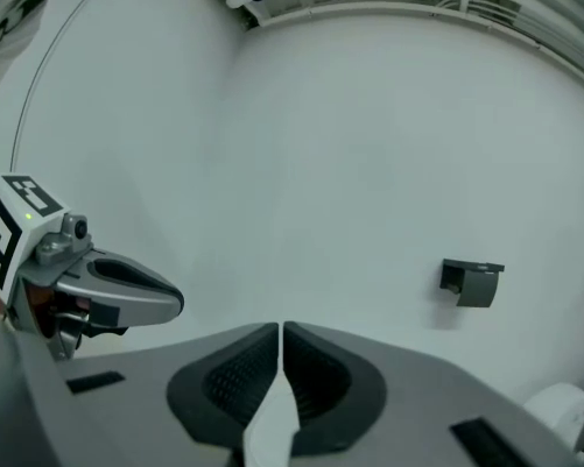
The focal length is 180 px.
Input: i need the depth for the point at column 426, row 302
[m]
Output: 0.493 metres
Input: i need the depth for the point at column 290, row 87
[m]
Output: 0.710 metres
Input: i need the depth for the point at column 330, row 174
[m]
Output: 0.628 metres
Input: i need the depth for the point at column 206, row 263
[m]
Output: 0.770 metres
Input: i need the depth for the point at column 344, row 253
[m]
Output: 0.593 metres
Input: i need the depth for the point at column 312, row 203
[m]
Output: 0.640 metres
